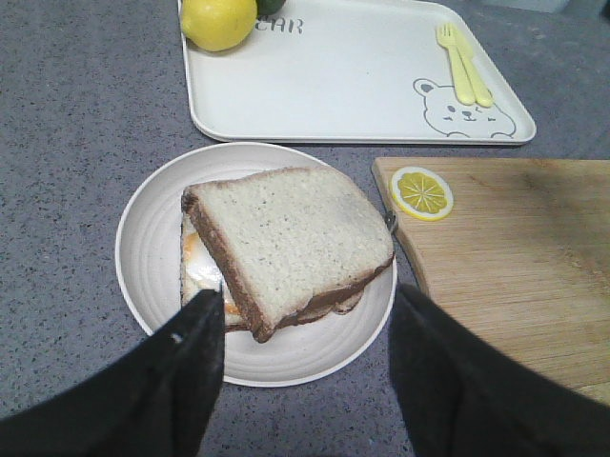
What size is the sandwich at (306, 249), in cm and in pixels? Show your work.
True size ≈ 15.4 cm
Endpoints: (181, 272), (389, 234)
Size in pixels = √((389 − 181)² + (272 − 234)²) = 211 px
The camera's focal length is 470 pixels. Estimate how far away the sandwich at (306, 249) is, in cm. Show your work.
Distance from the camera = focal length × true size / size in pixels = 470 × 15.4 / 211 = 34.3 cm
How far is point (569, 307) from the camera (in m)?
0.377
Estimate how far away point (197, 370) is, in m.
0.093
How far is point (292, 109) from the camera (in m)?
0.465
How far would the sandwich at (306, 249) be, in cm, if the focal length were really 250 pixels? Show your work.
Distance from the camera = focal length × true size / size in pixels = 250 × 15.4 / 211 = 18.2 cm
